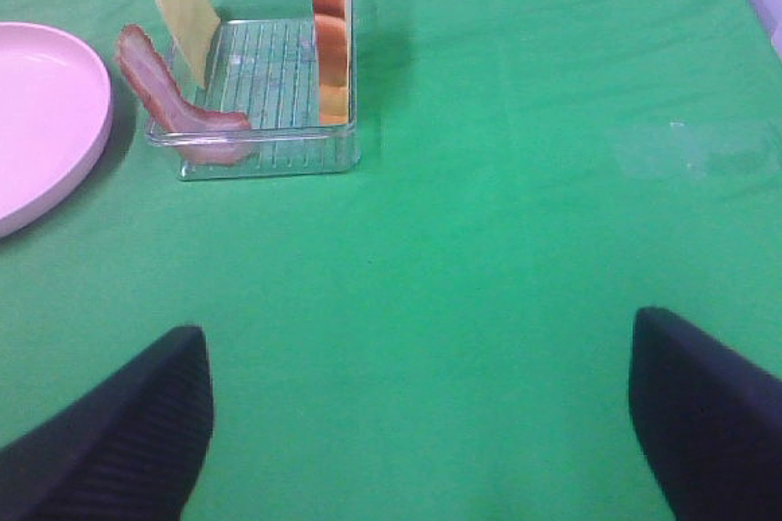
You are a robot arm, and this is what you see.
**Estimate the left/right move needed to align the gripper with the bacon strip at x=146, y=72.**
left: 16 cm

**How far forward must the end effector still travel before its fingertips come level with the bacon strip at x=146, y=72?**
about 32 cm

